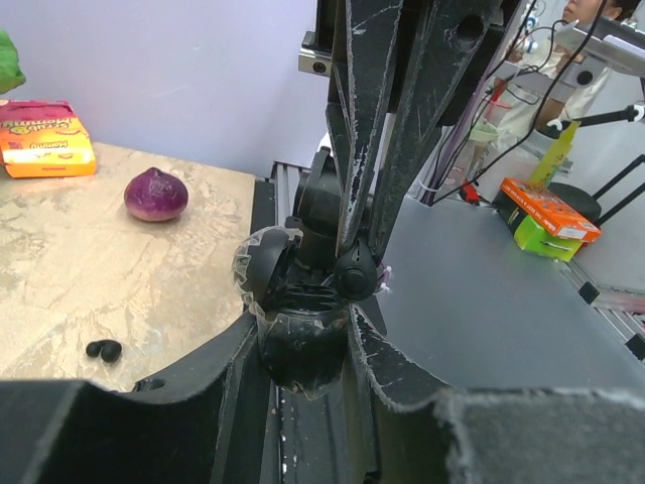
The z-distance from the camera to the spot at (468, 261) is 25.2 inches.
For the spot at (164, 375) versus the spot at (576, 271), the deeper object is the spot at (576, 271).
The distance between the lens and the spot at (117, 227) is 18.7 inches.
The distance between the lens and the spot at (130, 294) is 15.6 inches.
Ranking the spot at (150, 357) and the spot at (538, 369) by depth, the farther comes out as the spot at (538, 369).
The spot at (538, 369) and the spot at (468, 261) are 8.3 inches apart.
